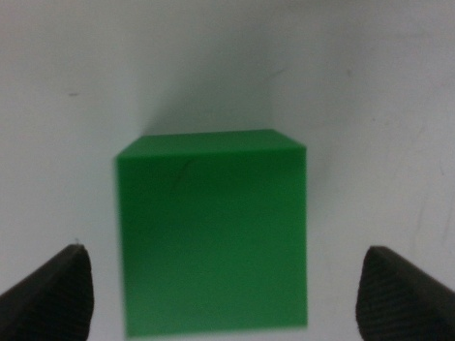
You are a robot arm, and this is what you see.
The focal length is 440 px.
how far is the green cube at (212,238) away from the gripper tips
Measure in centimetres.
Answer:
1.4 cm
